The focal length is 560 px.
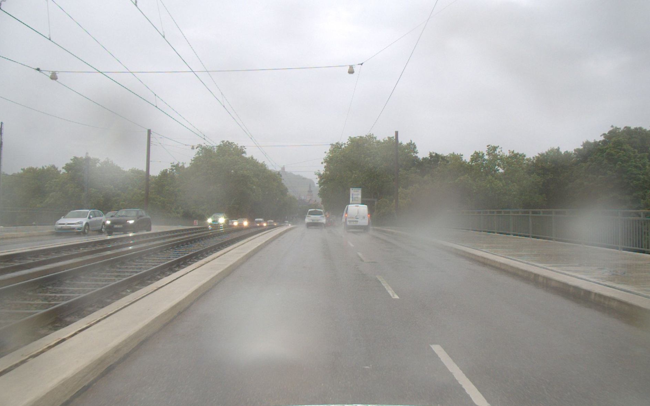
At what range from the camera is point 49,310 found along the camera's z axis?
7767 millimetres

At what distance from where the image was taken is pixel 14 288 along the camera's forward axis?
379 inches

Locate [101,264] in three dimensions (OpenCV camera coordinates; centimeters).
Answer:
(-492, 129, 1235)

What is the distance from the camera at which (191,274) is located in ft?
35.5

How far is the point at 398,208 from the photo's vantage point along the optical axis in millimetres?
79535

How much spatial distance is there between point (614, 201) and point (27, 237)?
5406cm

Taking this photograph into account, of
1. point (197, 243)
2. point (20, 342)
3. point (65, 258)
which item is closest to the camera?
point (20, 342)

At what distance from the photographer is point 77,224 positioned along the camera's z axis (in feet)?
109

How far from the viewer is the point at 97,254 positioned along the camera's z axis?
1609cm

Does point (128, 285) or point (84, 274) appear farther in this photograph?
point (84, 274)

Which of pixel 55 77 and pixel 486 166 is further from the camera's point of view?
pixel 486 166

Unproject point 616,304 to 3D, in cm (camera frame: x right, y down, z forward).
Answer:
(454, 150, 864)

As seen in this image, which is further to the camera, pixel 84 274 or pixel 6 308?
pixel 84 274

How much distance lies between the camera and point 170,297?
313 inches

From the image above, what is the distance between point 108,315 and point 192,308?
1.57 m

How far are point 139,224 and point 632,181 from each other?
4926 centimetres

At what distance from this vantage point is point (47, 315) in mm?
6868

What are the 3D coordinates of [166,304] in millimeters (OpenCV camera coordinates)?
(-2096, 1281, 7398)

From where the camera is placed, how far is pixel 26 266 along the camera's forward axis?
40.3ft

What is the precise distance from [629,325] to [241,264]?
8.77 metres

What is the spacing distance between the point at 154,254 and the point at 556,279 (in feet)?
35.6

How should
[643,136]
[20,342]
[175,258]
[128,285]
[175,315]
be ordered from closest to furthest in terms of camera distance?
[20,342] → [175,315] → [128,285] → [175,258] → [643,136]

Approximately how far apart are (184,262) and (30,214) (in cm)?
3128
